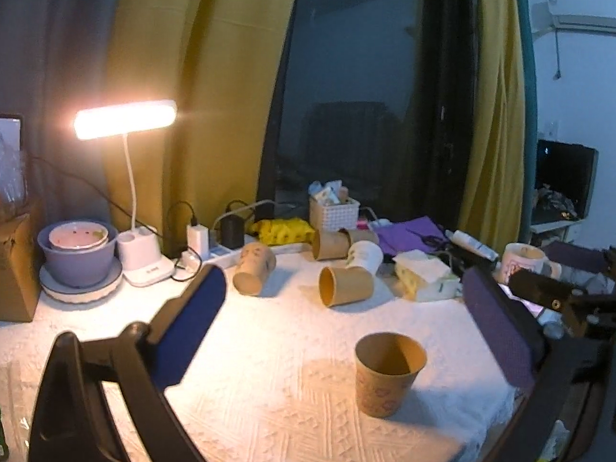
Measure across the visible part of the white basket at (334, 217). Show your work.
Actual size ≈ 11.9 cm
Edge pixels: (309, 215), (358, 214)
Size in the image = √((358 − 309)² + (215 − 214)²) = 49 px
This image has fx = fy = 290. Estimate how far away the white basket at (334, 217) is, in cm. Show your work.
Distance = focal length × actual size / size in the image = 290 × 11.9 / 49 = 70.4 cm
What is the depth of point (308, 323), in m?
0.409
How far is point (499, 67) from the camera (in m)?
1.051
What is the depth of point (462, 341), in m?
0.375
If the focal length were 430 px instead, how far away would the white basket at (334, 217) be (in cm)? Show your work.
Distance = focal length × actual size / size in the image = 430 × 11.9 / 49 = 104.4 cm
